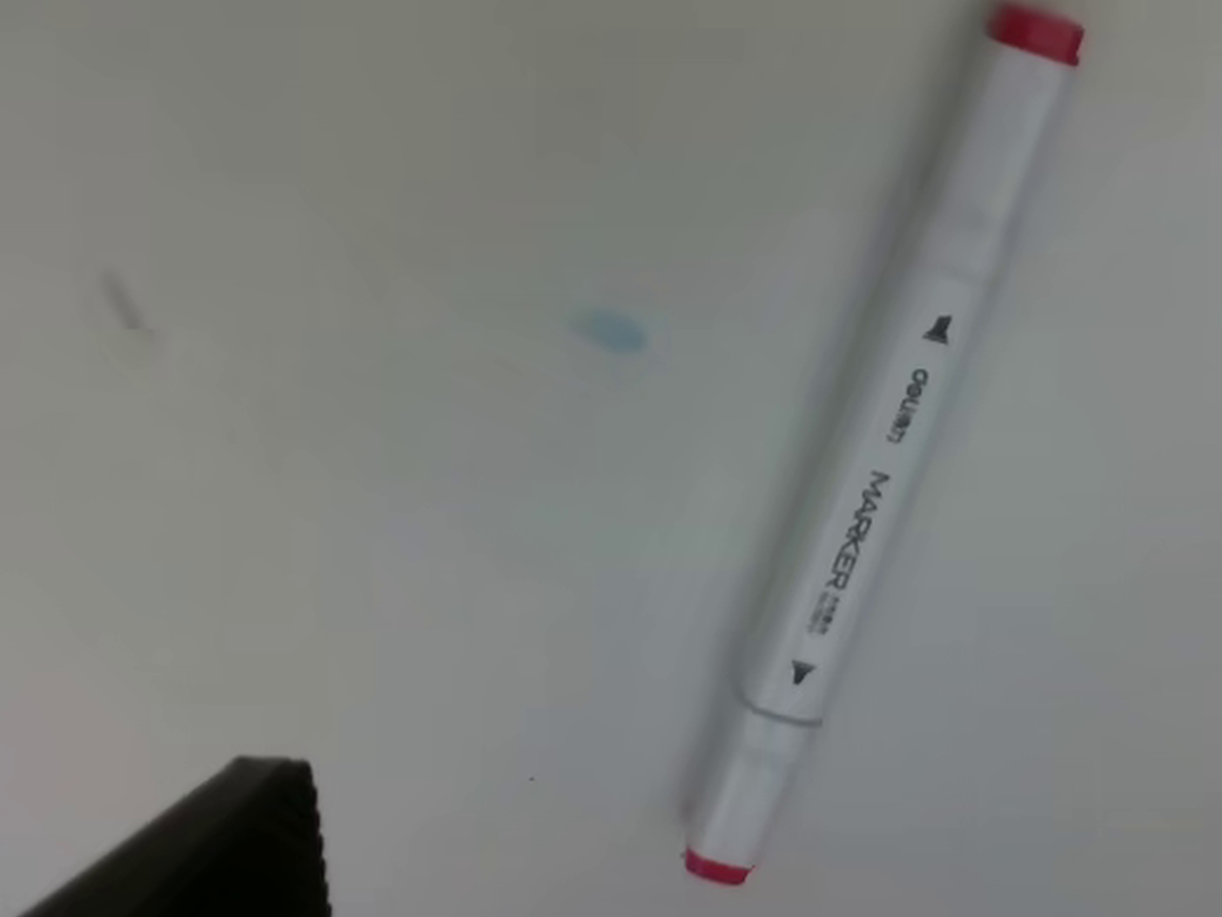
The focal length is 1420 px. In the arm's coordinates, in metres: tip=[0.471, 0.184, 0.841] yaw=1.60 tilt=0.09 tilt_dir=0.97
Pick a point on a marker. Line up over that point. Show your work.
Marker: pixel (757, 770)
Where the gripper would land: (733, 338)
Error right in the picture ≈ 0.002 m
Error up in the picture ≈ -0.075 m
Picture right, in the arm's axes = (cos(yaw), sin(yaw)) = (cos(1.60), sin(1.60)) = (-0.029, 1.000)
Picture up, in the arm's axes = (-sin(yaw), cos(yaw)) = (-1.000, -0.029)
Move = error right × picture right + error up × picture up = 0.002 × (-0.029, 1.000) + (-0.075) × (-1.000, -0.029) = (0.075, 0.004) m
New position = tip + move = (0.471, 0.184) + (0.075, 0.004) = (0.546, 0.188) m
Distance to move = √(0.075² + 0.004²) = 0.075 m
Lined up to begin with (within 0.02 m)? 0.075 ≥ 0.02, so no
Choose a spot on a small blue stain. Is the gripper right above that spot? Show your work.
Small blue stain: pixel (612, 332)
Where the gripper would land: (733, 338)
Error right in the picture ≈ -0.019 m
Error up in the picture ≈ 0.002 m
Picture right, in the arm's axes = (cos(yaw), sin(yaw)) = (cos(1.60), sin(1.60)) = (-0.029, 1.000)
Picture up, in the arm's axes = (-sin(yaw), cos(yaw)) = (-1.000, -0.029)
Move = error right × picture right + error up × picture up = -0.019 × (-0.029, 1.000) + 0.002 × (-1.000, -0.029) = (-0.001, -0.019) m
New position = tip + move = (0.471, 0.184) + (-0.001, -0.019) = (0.470, 0.165) m
Distance to move = √((-0.001)² + (-0.019)²) = 0.019 m
Lined up (within 0.02 m)? 0.019 < 0.02, so yes
